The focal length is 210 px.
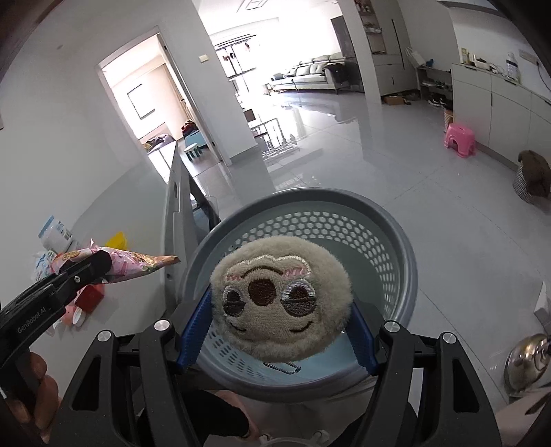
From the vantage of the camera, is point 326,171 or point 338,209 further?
point 326,171

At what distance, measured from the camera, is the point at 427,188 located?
1151 mm

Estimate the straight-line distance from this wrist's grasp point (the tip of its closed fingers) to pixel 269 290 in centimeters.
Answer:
4.1

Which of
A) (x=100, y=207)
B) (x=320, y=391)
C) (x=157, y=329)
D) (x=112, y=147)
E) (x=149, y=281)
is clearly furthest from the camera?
(x=112, y=147)

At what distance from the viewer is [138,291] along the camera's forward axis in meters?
0.229

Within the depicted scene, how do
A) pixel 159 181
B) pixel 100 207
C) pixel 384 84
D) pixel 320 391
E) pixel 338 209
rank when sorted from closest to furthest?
1. pixel 320 391
2. pixel 338 209
3. pixel 159 181
4. pixel 100 207
5. pixel 384 84

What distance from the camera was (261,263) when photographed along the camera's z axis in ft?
0.314

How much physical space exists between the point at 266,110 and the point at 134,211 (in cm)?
443.9

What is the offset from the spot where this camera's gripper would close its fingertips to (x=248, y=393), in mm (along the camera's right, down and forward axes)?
(-23, 88, 1)

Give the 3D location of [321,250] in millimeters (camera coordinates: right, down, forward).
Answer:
(21, 7, 97)

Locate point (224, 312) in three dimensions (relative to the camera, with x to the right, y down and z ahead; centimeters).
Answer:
(-2.6, 3.8, 9.8)

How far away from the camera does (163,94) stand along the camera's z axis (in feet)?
13.753

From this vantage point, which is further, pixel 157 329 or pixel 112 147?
pixel 112 147

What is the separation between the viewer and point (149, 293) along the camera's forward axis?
22.0cm

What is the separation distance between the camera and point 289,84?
4696 millimetres

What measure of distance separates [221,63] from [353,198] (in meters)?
2.315

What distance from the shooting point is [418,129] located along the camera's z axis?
1.718m

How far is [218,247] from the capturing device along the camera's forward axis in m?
0.292

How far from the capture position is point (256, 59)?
181.98 inches

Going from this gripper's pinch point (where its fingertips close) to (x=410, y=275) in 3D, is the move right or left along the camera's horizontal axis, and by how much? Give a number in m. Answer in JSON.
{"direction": "right", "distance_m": 0.115}

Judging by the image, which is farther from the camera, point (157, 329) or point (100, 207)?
point (100, 207)

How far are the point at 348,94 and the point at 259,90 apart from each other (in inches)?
127.31

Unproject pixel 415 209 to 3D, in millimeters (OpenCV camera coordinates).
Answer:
(844, -154, 1081)

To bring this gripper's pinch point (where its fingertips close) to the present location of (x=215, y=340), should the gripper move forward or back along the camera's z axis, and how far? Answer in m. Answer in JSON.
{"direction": "forward", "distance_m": 0.090}

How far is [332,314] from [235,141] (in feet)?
8.189

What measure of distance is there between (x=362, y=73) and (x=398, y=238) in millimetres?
3575

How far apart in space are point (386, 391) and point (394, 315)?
0.397 feet
